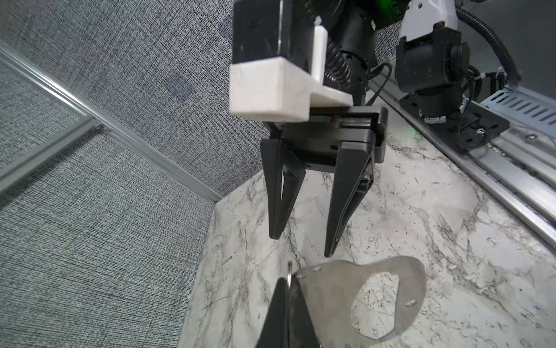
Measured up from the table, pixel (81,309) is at 21.4 cm.
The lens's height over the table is 32.3 cm.
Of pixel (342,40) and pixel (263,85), pixel (263,85) is higher.
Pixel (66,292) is 25.6 cm above the table.
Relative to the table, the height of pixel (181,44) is 40.6 cm.
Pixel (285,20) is 31.4 cm above the table.
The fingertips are 24.3 cm off the table.
